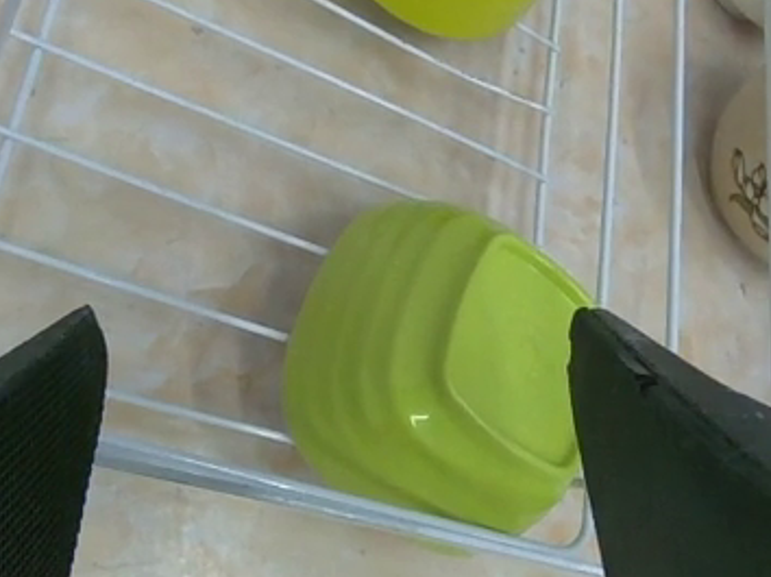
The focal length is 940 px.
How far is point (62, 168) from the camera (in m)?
0.29
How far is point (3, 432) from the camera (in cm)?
10.2
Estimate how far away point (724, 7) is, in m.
0.49
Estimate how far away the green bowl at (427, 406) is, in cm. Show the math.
Actual size ~ 8.4 cm
Opposite edges: (408, 505), (478, 217)
Apparent size = sqrt((478 - 408)**2 + (505 - 217)**2) = 296 px
Depth = focal length * actual size / apparent size = 940 * 8.4 / 296 = 26.7 cm
